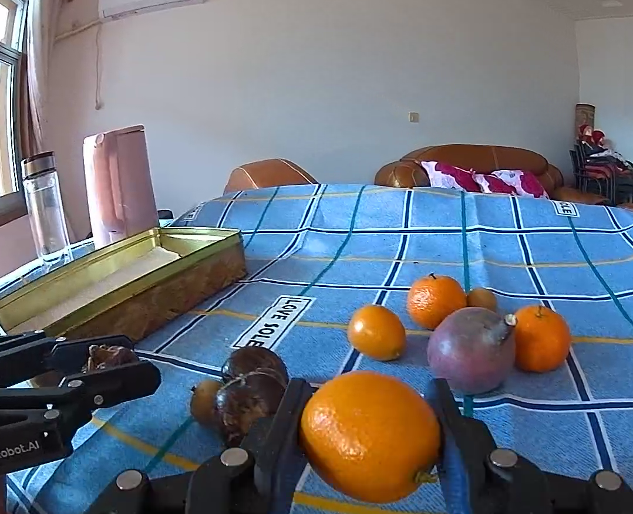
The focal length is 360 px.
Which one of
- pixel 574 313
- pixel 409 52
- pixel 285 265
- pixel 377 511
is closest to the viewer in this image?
pixel 377 511

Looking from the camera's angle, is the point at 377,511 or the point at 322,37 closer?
the point at 377,511

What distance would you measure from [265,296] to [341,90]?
2.693 metres

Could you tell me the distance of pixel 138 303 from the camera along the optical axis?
0.292 meters

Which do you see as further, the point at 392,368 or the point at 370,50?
the point at 370,50

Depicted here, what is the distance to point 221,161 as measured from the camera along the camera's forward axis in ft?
8.412

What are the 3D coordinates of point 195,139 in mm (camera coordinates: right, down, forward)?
(-900, -867, 2460)

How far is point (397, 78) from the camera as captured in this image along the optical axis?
9.006 ft

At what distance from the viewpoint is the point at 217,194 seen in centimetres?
262.5

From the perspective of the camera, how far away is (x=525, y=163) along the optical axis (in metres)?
2.942

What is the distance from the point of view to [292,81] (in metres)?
2.536

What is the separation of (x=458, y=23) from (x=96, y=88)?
3139mm

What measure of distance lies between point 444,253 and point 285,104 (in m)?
2.481

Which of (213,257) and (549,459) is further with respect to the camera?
(213,257)

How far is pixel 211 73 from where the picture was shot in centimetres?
234.1

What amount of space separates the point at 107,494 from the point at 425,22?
11.575 ft

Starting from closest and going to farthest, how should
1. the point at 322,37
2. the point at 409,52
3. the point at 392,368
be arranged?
1. the point at 392,368
2. the point at 322,37
3. the point at 409,52

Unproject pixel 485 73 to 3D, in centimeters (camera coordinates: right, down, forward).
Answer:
(157.7, -186.4, 293.7)

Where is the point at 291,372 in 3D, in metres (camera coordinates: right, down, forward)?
(-0.018, 0.076, 0.230)

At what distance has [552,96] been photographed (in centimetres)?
321.8

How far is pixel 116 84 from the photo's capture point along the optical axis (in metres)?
2.137

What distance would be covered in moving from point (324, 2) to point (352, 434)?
3123 millimetres

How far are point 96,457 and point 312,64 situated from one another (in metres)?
2.873
